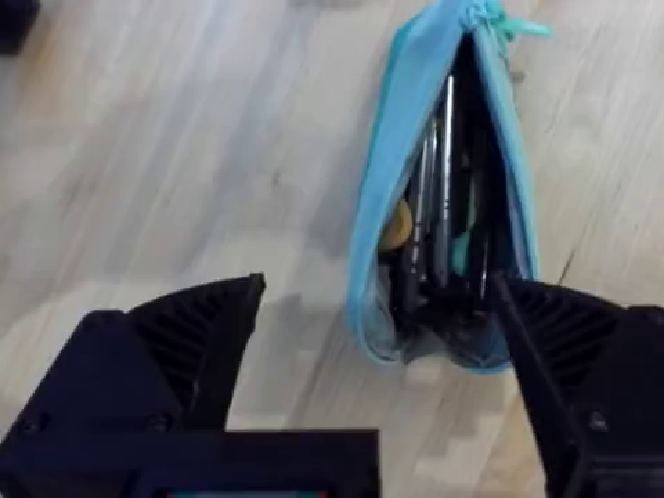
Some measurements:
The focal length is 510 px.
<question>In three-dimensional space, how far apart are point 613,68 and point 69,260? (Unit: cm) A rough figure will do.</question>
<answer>40cm</answer>
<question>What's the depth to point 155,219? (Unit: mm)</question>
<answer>360mm</answer>
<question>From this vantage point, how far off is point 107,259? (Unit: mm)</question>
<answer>363mm</answer>
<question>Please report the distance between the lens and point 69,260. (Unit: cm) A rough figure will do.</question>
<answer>36cm</answer>
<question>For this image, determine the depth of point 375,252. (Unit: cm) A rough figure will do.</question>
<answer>25cm</answer>
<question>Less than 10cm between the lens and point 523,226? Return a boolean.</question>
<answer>False</answer>
